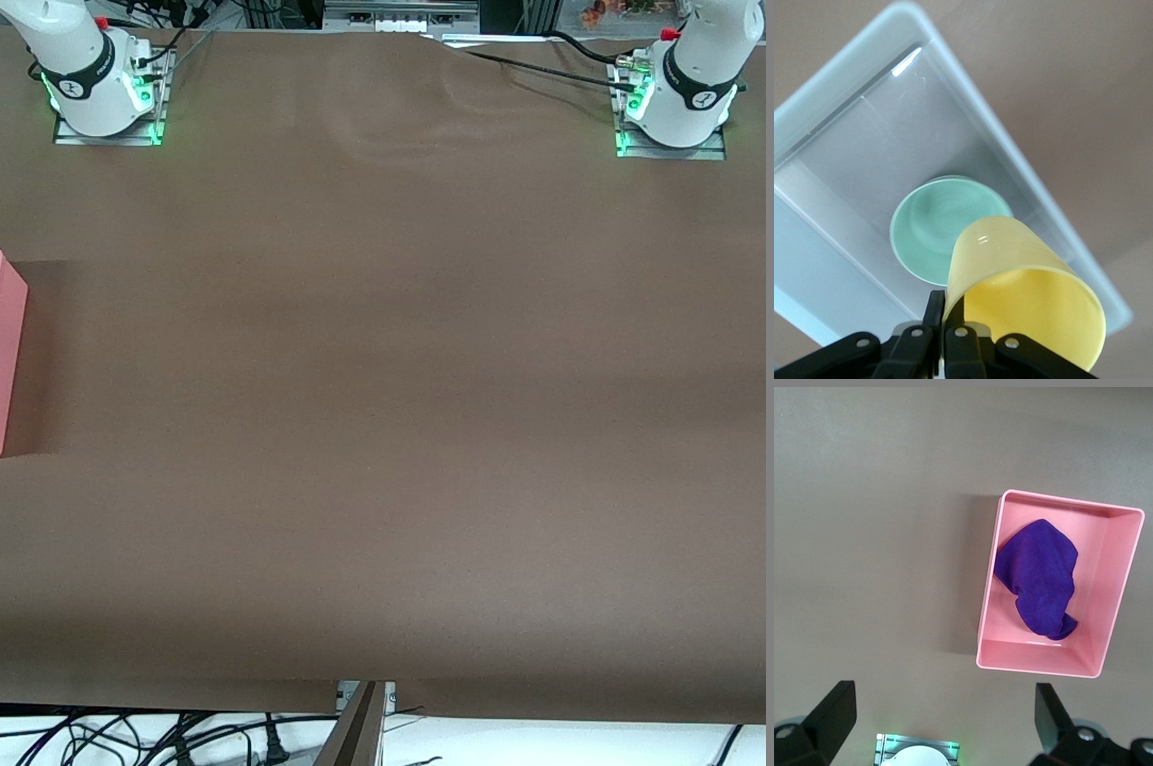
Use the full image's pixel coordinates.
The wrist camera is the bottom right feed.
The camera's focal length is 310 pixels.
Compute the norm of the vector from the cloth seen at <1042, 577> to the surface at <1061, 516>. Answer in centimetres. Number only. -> 12.5
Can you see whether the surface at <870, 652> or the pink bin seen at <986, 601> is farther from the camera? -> surface at <870, 652>
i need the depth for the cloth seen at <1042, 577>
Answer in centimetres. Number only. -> 59.3
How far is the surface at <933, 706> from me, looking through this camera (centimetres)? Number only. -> 70.0
